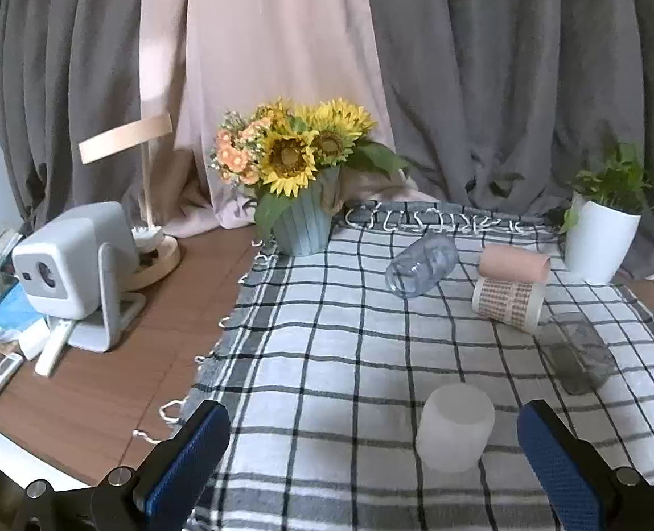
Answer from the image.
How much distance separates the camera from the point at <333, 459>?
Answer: 28.2 centimetres
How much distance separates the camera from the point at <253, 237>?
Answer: 72.3 centimetres
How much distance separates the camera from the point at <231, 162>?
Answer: 46.0 centimetres
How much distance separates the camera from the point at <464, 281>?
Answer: 52.4 centimetres
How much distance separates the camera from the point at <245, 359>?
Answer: 40.3 centimetres
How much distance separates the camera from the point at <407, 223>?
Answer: 69.7 centimetres
